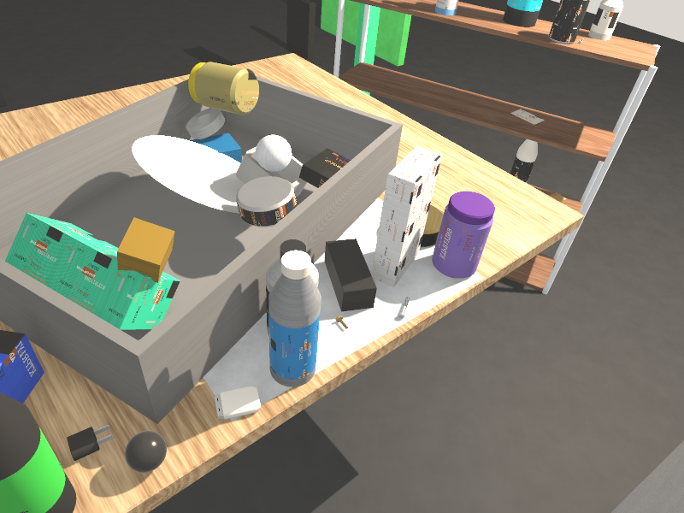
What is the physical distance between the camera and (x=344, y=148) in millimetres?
970

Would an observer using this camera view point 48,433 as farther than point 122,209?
No

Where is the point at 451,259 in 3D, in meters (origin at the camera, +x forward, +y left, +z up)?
(0.757, -0.161, -0.004)

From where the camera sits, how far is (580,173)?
7.692 ft

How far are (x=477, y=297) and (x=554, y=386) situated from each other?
0.363 metres

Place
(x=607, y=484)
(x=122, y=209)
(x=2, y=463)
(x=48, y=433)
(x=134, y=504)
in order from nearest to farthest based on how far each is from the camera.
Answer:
(x=2, y=463) → (x=134, y=504) → (x=48, y=433) → (x=122, y=209) → (x=607, y=484)

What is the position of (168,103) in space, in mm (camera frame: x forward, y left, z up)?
(924, 311, 274)

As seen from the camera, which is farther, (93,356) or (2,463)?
(93,356)

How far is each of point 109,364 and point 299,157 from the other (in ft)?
1.912

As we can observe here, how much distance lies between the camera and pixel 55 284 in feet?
2.066

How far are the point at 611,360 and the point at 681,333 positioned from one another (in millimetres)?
304

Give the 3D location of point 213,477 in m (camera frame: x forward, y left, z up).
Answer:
(1.165, 0.291, -0.500)

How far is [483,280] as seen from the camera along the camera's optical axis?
2.587 feet

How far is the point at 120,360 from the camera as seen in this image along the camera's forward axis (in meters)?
0.516

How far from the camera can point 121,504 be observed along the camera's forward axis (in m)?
0.499

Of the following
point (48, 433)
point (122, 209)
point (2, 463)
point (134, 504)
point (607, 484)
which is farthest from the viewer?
point (607, 484)

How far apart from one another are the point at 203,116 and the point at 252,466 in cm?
78.3

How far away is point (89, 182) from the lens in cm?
83.8

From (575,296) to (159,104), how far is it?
1428 mm

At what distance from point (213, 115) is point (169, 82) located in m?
0.357

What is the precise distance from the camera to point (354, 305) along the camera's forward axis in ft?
2.332

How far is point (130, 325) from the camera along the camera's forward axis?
1.989 feet

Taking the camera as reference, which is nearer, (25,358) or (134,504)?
(134,504)
